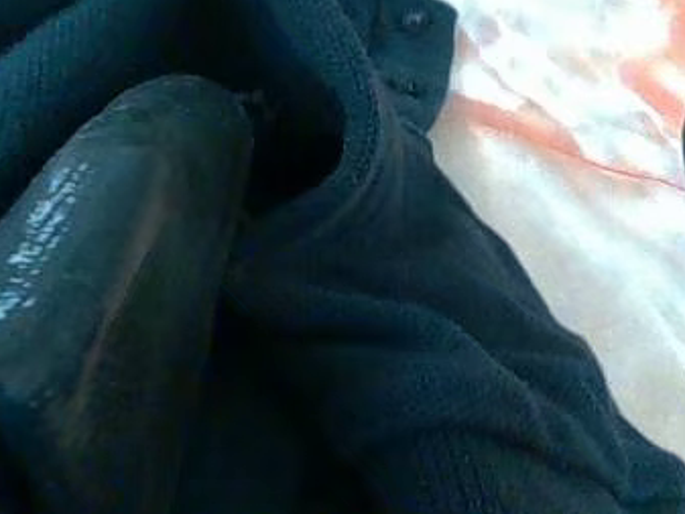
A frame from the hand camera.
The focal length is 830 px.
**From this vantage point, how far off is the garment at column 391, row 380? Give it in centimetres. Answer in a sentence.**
The distance between the camera and the garment at column 391, row 380 comes out to 9.9 centimetres.

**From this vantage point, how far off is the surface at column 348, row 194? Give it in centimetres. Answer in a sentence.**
The camera is separated from the surface at column 348, row 194 by 9.8 centimetres.

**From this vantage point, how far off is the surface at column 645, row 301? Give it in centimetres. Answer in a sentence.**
Seen from the camera, the surface at column 645, row 301 lies at a depth of 25.2 centimetres.

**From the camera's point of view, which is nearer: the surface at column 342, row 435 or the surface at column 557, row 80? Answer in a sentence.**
Of the surface at column 342, row 435 and the surface at column 557, row 80, nearest the camera position is the surface at column 342, row 435.

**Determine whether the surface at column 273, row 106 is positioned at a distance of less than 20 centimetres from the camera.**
Yes.

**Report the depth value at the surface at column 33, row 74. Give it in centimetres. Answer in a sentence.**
From where the picture was taken, the surface at column 33, row 74 is about 9.4 centimetres away.

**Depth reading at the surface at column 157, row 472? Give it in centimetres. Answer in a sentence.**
The surface at column 157, row 472 lies at roughly 7.0 centimetres from the camera.

